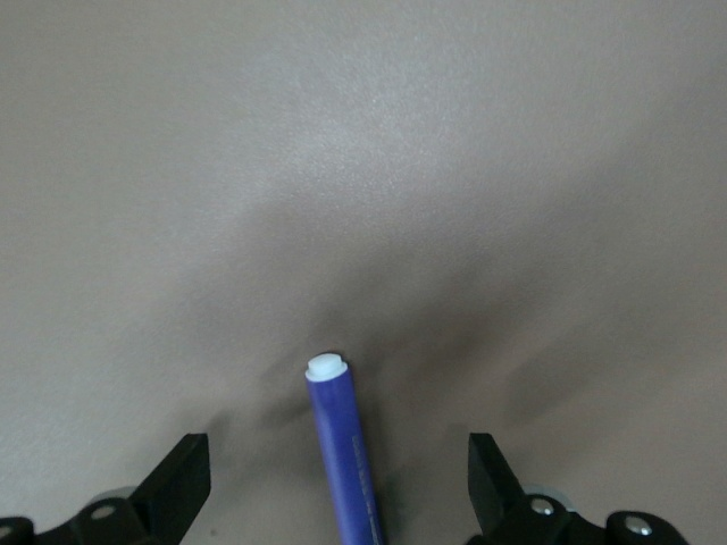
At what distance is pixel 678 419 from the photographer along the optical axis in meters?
0.158

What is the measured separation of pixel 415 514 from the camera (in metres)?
0.162

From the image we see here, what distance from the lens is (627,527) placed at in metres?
0.094

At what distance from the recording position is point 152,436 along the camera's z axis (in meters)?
0.157

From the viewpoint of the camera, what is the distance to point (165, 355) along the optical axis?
0.505 ft

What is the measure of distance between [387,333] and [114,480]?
11.4cm

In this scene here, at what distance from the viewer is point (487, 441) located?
141 millimetres

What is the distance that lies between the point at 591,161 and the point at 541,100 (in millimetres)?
27

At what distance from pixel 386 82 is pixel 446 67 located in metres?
0.020

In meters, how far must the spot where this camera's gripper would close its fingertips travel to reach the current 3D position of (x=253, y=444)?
0.031

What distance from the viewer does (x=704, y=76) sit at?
0.474 feet

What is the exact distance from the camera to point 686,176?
14.8cm

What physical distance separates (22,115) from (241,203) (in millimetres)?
77

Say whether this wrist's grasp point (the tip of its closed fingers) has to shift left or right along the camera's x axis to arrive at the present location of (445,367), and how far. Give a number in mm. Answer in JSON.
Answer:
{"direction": "right", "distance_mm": 38}

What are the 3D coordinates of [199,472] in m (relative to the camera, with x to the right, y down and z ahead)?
(-0.055, 0.064, 0.143)

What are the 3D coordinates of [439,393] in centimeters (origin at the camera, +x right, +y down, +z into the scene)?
(2.6, 4.1, 15.7)

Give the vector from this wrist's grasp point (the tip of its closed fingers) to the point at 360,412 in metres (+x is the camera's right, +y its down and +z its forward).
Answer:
(0.008, -0.014, -0.007)

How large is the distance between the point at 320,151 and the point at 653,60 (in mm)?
114

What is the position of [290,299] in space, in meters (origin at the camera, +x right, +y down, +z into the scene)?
(-0.026, 0.007, 0.152)

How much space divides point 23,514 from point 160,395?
0.069 meters

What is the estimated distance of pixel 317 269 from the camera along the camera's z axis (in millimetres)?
151

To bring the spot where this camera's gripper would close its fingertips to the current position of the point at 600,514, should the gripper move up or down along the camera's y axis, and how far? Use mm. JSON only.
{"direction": "down", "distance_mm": 26}
